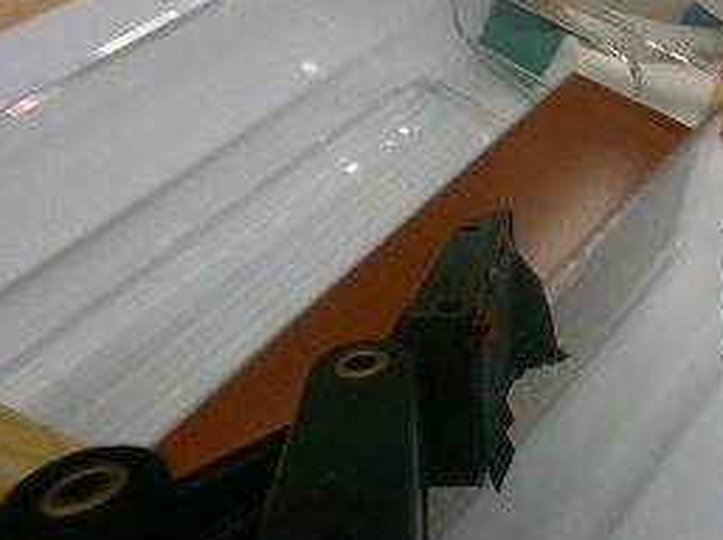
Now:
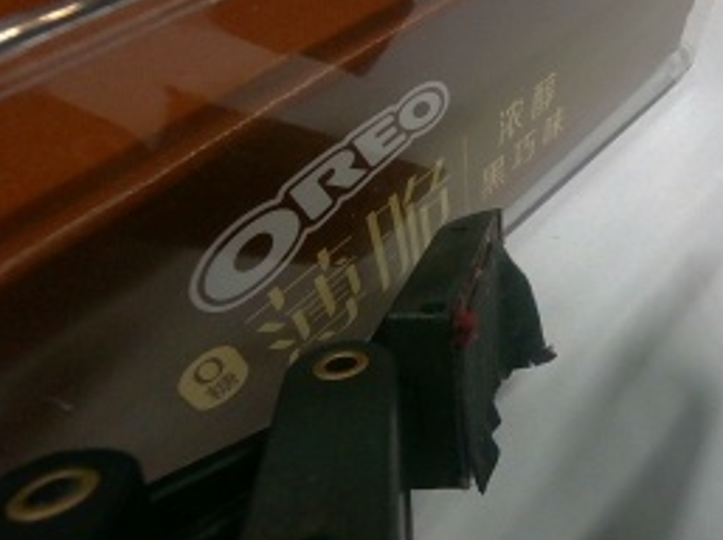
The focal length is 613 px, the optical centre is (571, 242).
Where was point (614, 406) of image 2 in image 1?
[635, 508]
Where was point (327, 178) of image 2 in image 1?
hidden
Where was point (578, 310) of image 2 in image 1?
[610, 442]
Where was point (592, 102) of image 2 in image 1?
[613, 300]
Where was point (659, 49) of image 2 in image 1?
[659, 247]
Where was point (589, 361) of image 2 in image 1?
[618, 478]
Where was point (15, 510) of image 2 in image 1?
on the gripper
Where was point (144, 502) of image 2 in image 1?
on the gripper
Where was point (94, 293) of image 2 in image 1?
on the gripper
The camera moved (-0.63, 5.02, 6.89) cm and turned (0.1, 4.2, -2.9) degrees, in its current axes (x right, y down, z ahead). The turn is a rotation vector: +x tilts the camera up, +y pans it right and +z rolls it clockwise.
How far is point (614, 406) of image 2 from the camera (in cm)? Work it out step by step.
Same point in image 1: (635, 508)
Lens distortion: small
Without the rotation = (635, 508) rotated by (-0.1, -4.2, 2.9) degrees = (576, 510)
Parallax in y = 510 - 406 = 104 px
Pixels from centre = 510 - 242 = 268 px
Depth = (focal length * move down - pixels from centre * move ahead) / parallax = (613 * 5.02 - 268 * 6.89) / 104 = (3077.26 - 1846.52) / 104 = 1230.74 / 104 = 11.8 cm
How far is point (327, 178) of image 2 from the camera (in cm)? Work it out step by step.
Same point in image 1: hidden, so can't triangulate
Estimated depth: about 7.8 cm
